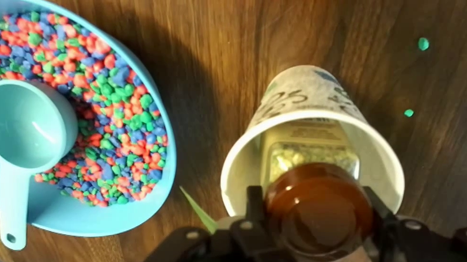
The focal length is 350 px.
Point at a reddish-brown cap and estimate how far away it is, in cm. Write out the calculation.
Position in the image: (317, 209)
Edge pixels: (285, 172), (349, 253)
Span in the image = √((349 − 285)² + (253 − 172)²) = 103 px
Actual span ≈ 4.3 cm
Distance from the camera = focal length × actual span ÷ span in the image = 350 × 4.3 ÷ 103 = 14.6 cm
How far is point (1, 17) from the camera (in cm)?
21.7
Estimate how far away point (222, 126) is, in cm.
28.6
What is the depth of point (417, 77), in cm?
24.9
